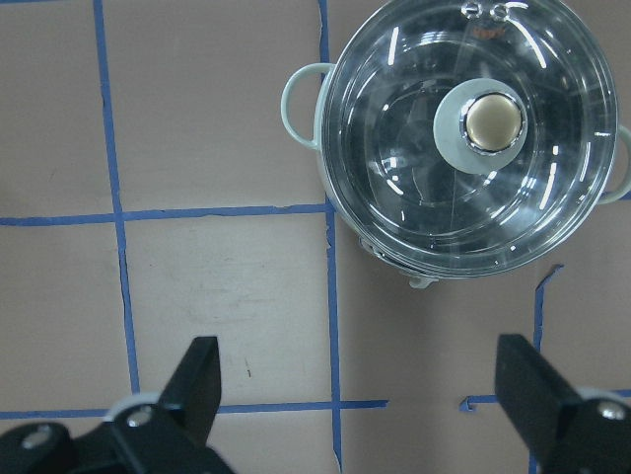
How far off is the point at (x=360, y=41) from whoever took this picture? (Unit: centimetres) Approximately 35.8 cm.
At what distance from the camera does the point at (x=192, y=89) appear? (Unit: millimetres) Approximately 501 mm.
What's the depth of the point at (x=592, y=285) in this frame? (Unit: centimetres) Approximately 53.0 cm.
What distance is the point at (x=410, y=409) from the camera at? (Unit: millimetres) Approximately 552 mm.
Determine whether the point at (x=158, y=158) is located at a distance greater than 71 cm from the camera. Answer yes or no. No.
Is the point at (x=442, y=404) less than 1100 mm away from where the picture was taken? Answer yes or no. Yes.
